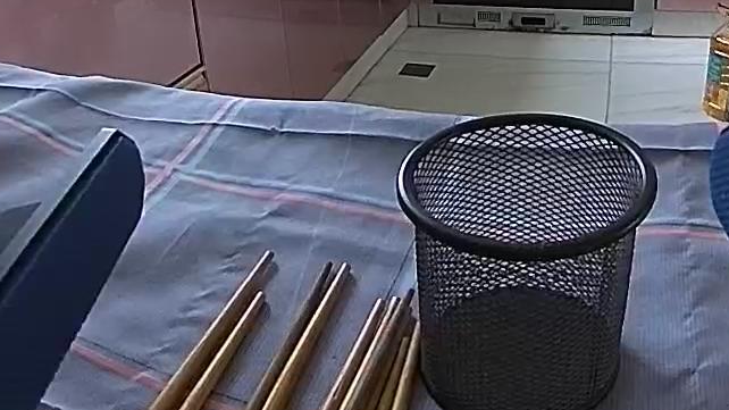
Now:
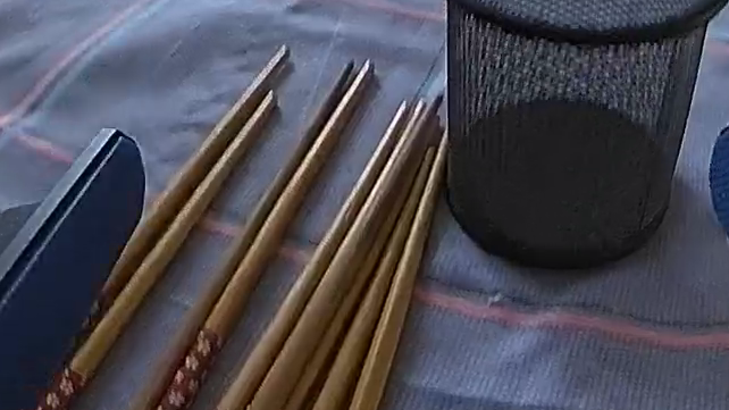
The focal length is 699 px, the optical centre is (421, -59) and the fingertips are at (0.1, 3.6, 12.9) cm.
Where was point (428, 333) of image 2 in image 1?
out of view
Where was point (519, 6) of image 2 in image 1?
[474, 224]
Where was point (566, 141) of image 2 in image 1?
[522, 326]
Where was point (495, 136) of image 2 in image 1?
[461, 325]
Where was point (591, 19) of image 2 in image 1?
[534, 234]
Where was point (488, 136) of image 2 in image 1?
[455, 325]
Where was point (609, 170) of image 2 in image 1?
[561, 347]
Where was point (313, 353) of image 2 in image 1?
out of view
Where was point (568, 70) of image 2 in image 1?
[519, 274]
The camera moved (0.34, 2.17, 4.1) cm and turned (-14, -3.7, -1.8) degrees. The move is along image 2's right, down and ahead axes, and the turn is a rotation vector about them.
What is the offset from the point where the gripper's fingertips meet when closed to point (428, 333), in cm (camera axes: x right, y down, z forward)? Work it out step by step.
In image 1: out of view, so can't triangulate
Depth ≈ 18.5 cm
Right of the camera ≈ 0.2 cm
Down from the camera ≈ 11.7 cm
From the fingertips = (right, down, depth) − fingertips = (0.2, 11.7, 18.5) − (0.1, 3.6, 12.9) = (0.1, 8.1, 5.6) cm
Between the fingers? no
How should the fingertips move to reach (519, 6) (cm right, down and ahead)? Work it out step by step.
In image 1: (474, 224)
Lens distortion: too large to triangulate
Depth ≈ 22.0 cm
Right of the camera = (x − centre x) × depth / focal length = (519 − 421) × 22.0 / 699 = 3.1 cm
Down from the camera = (y − centre y) × depth / focal length = (6 − (-59)) × 22.0 / 699 = 2.0 cm
From the fingertips = (right, down, depth) − fingertips = (3.1, 2.0, 22.0) − (0.1, 3.6, 12.9) = (3.0, -1.6, 9.1) cm
Between the fingers? no
